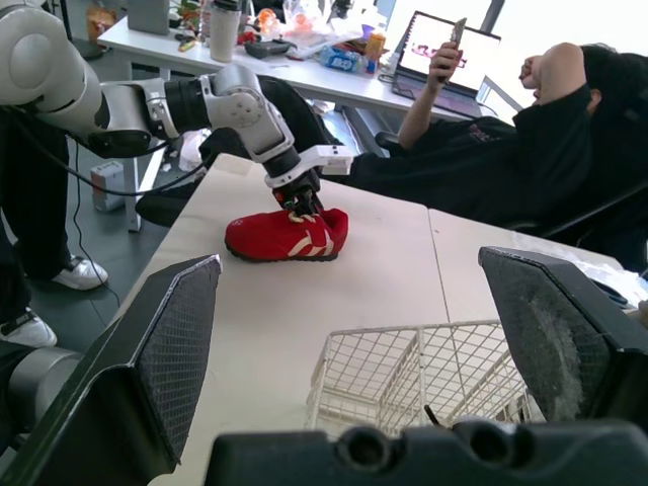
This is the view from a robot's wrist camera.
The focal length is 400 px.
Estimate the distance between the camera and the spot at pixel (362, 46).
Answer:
That's 1.452 meters.
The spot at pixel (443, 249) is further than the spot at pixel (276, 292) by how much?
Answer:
That's about 0.153 meters.
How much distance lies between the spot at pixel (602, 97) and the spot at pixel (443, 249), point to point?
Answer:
Just about 0.625 meters.
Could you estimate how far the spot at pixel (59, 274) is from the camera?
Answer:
Close to 1.271 meters.
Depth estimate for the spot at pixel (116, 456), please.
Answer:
Maybe 0.062 meters.
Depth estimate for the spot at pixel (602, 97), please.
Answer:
Maybe 0.903 meters.
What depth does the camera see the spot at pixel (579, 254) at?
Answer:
It's 0.748 meters away.
